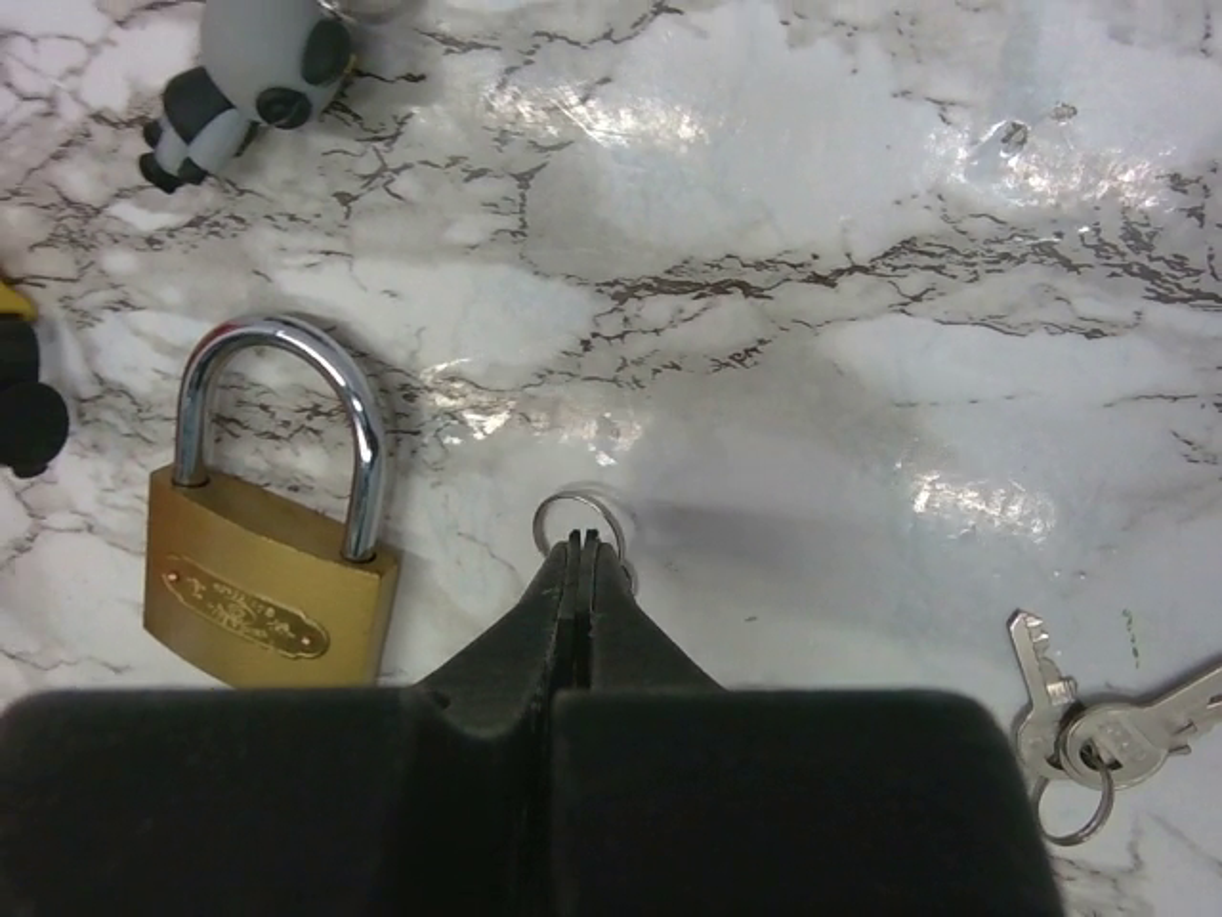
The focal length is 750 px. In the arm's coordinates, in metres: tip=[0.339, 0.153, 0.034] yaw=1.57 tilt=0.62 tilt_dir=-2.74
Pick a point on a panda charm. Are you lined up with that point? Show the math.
Panda charm: pixel (277, 56)
Going straight down, the gripper lands at: (615, 520)
Error right in the image ~ -0.053 m
Error up in the image ~ 0.093 m
Image right, in the arm's axes = (cos(yaw), sin(yaw)) = (cos(1.57), sin(1.57)) = (0.001, 1.000)
Image up, in the arm's axes = (-sin(yaw), cos(yaw)) = (-1.000, 0.001)
Move = error right * image right + error up * image up = -0.053 * (0.001, 1.000) + 0.093 * (-1.000, 0.001) = (-0.093, -0.053) m
Goal = tip + move = (0.339, 0.153) + (-0.093, -0.053) = (0.246, 0.100) m
Distance to move = sqrt((-0.093)**2 + (-0.053)**2) = 0.107 m
Lined up (within 0.02 m)? 0.107 >= 0.02, so no
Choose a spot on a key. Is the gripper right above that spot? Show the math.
Key: pixel (1054, 692)
Going straight down, the gripper lands at: (615, 520)
Error right in the image ~ 0.095 m
Error up in the image ~ -0.031 m
Image right, in the arm's axes = (cos(yaw), sin(yaw)) = (cos(1.57), sin(1.57)) = (0.001, 1.000)
Image up, in the arm's axes = (-sin(yaw), cos(yaw)) = (-1.000, 0.001)
Move = error right * image right + error up * image up = 0.095 * (0.001, 1.000) + (-0.031) * (-1.000, 0.001) = (0.031, 0.095) m
Goal = tip + move = (0.339, 0.153) + (0.031, 0.095) = (0.370, 0.248) m
Distance to move = sqrt(0.031**2 + 0.095**2) = 0.100 m
Lined up (within 0.02 m)? 0.100 >= 0.02, so no
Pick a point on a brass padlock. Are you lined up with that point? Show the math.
Brass padlock: pixel (270, 593)
Going straight down, the gripper lands at: (615, 520)
Error right in the image ~ -0.083 m
Error up in the image ~ -0.021 m
Image right, in the arm's axes = (cos(yaw), sin(yaw)) = (cos(1.57), sin(1.57)) = (0.001, 1.000)
Image up, in the arm's axes = (-sin(yaw), cos(yaw)) = (-1.000, 0.001)
Move = error right * image right + error up * image up = -0.083 * (0.001, 1.000) + (-0.021) * (-1.000, 0.001) = (0.021, -0.083) m
Goal = tip + move = (0.339, 0.153) + (0.021, -0.083) = (0.360, 0.070) m
Distance to move = sqrt(0.021**2 + (-0.083)**2) = 0.086 m
Lined up (within 0.02 m)? 0.086 >= 0.02, so no
